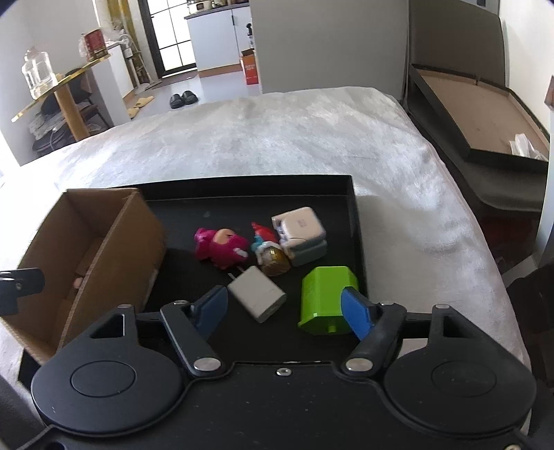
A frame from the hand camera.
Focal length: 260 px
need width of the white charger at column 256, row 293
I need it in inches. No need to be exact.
It measures about 2 in.
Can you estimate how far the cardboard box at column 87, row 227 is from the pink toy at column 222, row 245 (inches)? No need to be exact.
9 in or so.
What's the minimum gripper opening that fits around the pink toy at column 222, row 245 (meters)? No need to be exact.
0.04 m or so.
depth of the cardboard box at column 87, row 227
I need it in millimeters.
About 293 mm from the camera.
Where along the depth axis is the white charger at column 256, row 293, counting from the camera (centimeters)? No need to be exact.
I'd say 23 cm.
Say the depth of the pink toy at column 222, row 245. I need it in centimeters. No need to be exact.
It's roughly 25 cm from the lens.
